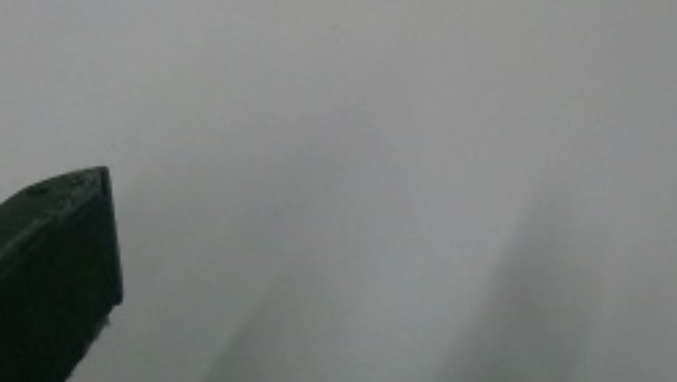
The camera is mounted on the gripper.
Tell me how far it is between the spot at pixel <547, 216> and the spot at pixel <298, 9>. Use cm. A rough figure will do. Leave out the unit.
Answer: 10
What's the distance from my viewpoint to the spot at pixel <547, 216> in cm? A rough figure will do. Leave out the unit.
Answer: 15
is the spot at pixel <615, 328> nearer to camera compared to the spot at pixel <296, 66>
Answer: Yep.
